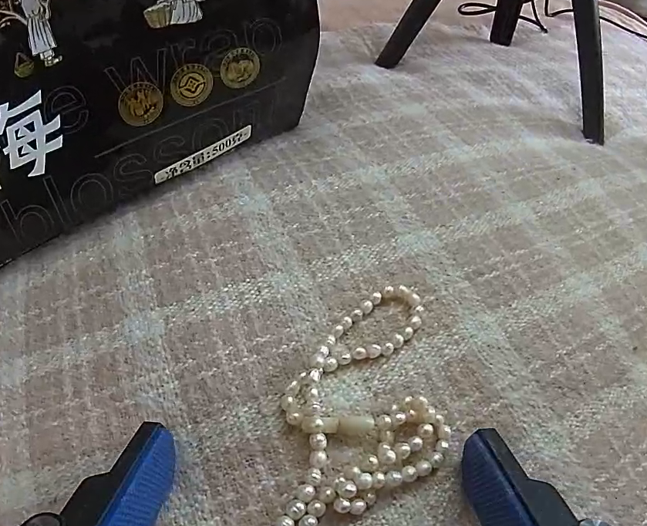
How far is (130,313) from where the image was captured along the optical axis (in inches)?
5.63

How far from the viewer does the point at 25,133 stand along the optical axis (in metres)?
0.136

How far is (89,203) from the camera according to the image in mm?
165

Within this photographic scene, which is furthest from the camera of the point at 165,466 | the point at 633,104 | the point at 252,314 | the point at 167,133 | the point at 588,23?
the point at 633,104

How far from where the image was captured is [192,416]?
120 mm

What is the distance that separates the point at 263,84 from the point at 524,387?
147 millimetres

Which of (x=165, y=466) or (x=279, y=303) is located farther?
(x=279, y=303)

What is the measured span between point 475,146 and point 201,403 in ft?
0.541

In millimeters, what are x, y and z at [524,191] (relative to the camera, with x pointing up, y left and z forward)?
(32, -85, 190)

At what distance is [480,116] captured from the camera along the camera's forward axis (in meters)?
0.232

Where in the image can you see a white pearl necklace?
(351,447)

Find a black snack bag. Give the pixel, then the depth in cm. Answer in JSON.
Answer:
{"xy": [4, 77], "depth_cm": 12.1}

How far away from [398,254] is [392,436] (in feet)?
0.219

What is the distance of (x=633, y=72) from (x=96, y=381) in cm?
42.1

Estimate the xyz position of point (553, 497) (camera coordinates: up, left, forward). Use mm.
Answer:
(-45, -46, 78)

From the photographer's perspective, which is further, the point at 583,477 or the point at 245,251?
the point at 245,251

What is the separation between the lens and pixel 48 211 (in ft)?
0.508

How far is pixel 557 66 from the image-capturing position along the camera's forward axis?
29.6cm

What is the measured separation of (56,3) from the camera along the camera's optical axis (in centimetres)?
12.0
